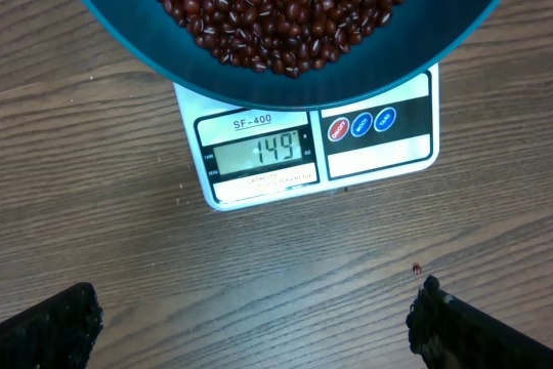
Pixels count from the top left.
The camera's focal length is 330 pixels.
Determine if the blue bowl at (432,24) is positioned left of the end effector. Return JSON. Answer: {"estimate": false}
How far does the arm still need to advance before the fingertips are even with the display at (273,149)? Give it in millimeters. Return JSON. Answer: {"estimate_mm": 123}
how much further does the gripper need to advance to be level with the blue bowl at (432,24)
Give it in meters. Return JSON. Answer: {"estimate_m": 0.077}
